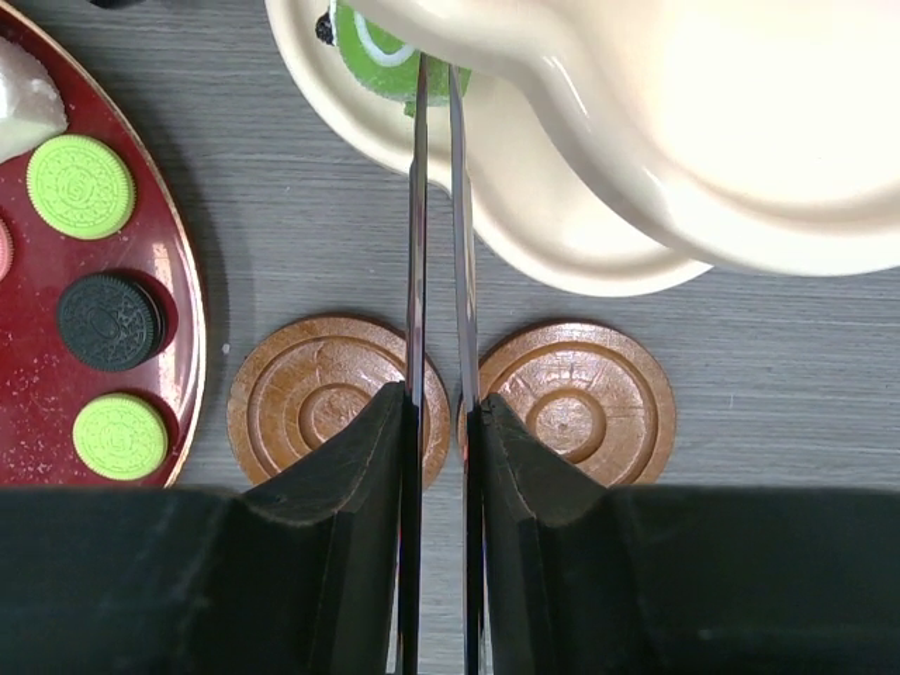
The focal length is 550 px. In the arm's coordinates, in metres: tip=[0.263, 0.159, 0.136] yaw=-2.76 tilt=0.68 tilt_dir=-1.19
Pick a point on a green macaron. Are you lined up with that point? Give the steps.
Green macaron: at (82, 186)
Where the gripper would land, going straight down: (447, 325)
Offset right in the picture: about -0.160 m
Offset up in the picture: about 0.064 m
Picture right, in the arm's axes = (cos(yaw), sin(yaw)) = (cos(-2.76), sin(-2.76)) = (-0.928, -0.372)
Picture up, in the arm's axes = (-sin(yaw), cos(yaw)) = (0.372, -0.928)
Move = offset right * picture right + offset up * picture up = -0.160 * (-0.928, -0.372) + 0.064 * (0.372, -0.928) = (0.172, 0.000) m
Goal = tip + move = (0.263, 0.159) + (0.172, 0.000) = (0.435, 0.159) m
Distance to move = sqrt(0.172^2 + 0.000^2) = 0.172 m
Lined up (within 0.02 m)? 0.172 >= 0.02, so no
